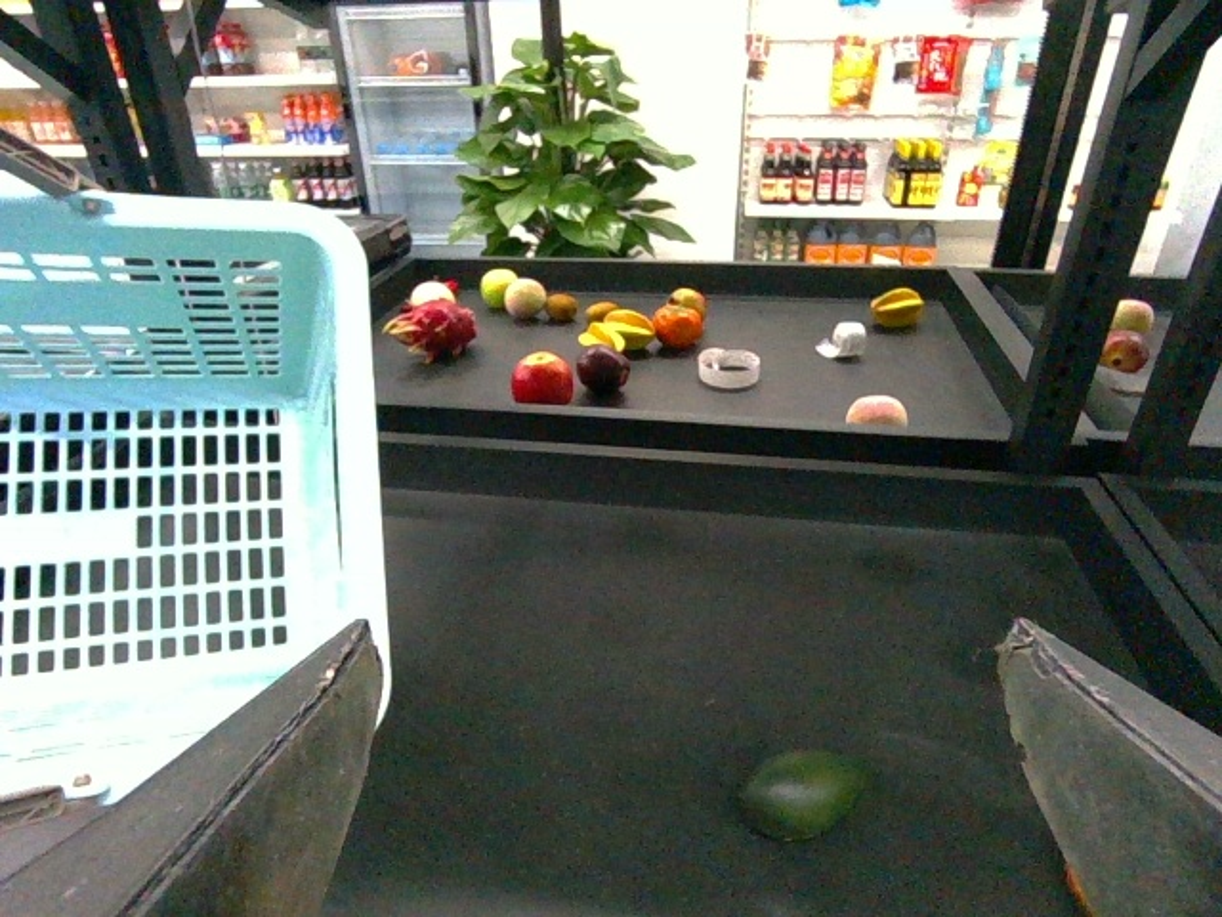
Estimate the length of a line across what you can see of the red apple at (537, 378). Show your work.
Physical size ≈ 9.0 cm
Edges: (512, 378), (573, 378)
Size in pixels = 573 - 512 = 61 px
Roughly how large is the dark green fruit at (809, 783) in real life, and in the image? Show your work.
Physical size ≈ 7.8 cm
Edges: (761, 832), (838, 755)
Size in pixels = sqrt((838 - 761)^2 + (832 - 755)^2) = 109 px
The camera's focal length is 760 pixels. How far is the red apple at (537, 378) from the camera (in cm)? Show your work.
Depth = focal length * physical size / size in pixels = 760 * 9.0 / 61 = 112.1 cm
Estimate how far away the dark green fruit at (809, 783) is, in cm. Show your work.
Depth = focal length * physical size / size in pixels = 760 * 7.8 / 109 = 54.4 cm
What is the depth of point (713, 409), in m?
1.123
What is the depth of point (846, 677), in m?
0.674
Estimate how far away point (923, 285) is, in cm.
149.7
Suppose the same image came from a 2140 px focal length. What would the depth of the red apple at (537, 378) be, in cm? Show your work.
Depth = focal length * physical size / size in pixels = 2140 * 9.0 / 61 = 315.7 cm
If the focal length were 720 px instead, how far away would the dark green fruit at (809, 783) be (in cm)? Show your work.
Depth = focal length * physical size / size in pixels = 720 * 7.8 / 109 = 51.5 cm
